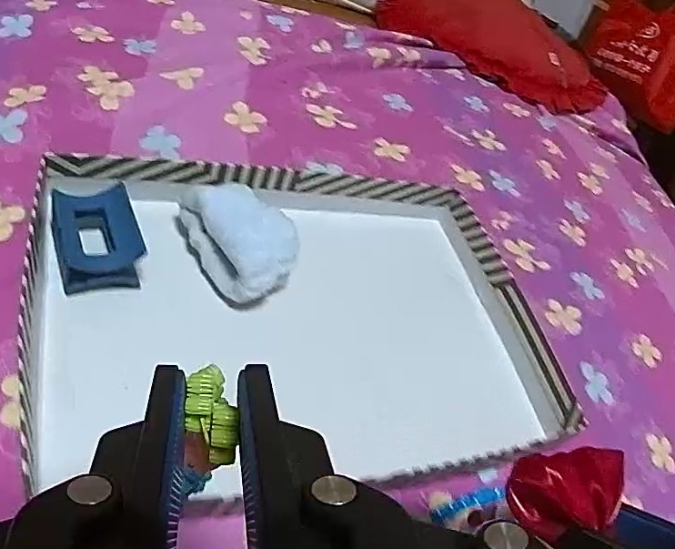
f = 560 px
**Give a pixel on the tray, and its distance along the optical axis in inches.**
(396, 340), 14.6 inches

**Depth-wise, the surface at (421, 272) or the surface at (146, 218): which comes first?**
surface at (146, 218)

